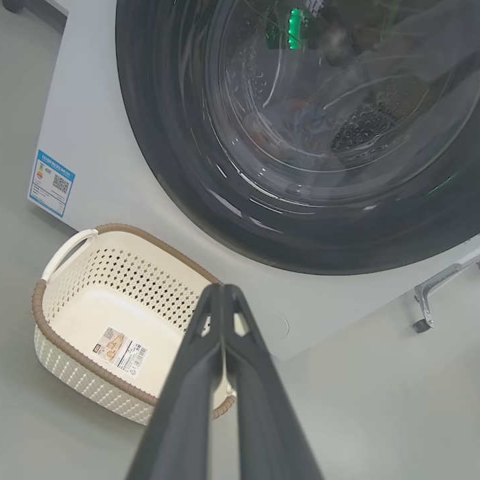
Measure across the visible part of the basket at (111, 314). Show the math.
True span ≈ 23.1 cm
Edge pixels: (74, 388), (151, 235)
Span in pixels = √((151 − 74)² + (388 − 235)²) = 171 px
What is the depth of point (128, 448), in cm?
43.1
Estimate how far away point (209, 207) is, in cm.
43.1
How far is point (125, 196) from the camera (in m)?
0.48
